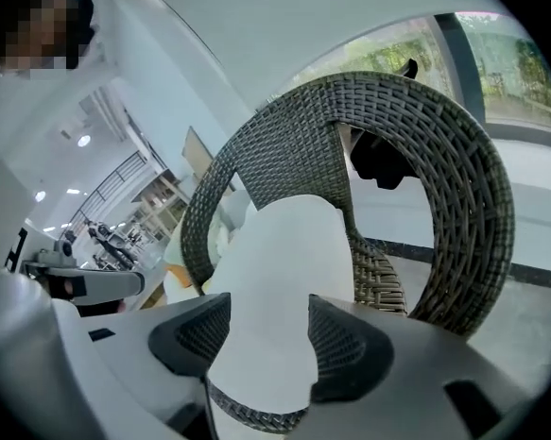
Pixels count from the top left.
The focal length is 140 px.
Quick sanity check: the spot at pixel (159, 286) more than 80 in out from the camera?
no
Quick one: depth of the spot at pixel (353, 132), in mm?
335
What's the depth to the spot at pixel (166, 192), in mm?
1519
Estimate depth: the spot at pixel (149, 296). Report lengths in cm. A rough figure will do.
105
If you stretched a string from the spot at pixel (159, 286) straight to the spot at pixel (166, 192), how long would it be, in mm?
1137
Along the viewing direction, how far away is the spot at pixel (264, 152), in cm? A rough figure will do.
34
